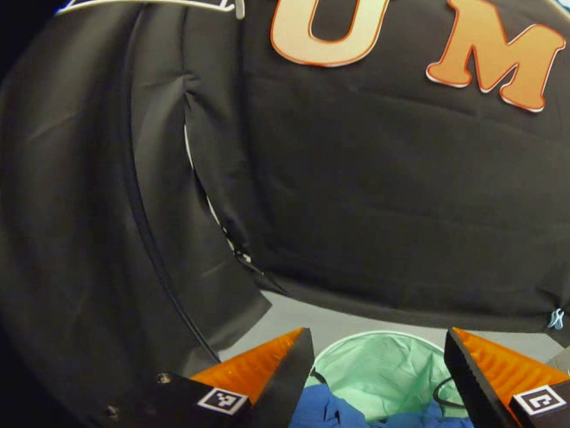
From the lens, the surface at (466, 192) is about 0.66 meters away.
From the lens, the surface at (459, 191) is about 0.67 meters away.
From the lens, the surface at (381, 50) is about 0.54 meters away.
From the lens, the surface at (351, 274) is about 1.02 meters away.
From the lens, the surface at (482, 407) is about 0.06 meters away.
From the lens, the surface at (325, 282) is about 1.10 meters away.
